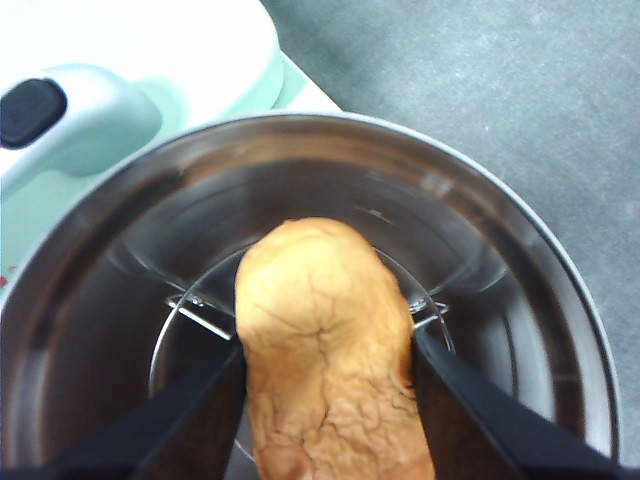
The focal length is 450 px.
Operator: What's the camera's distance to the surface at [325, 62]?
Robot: 10.3 inches
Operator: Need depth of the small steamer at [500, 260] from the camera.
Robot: 4.7 inches
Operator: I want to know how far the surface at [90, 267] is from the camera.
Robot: 4.9 inches
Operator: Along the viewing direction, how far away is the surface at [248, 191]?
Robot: 5.3 inches
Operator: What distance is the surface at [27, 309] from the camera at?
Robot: 4.5 inches
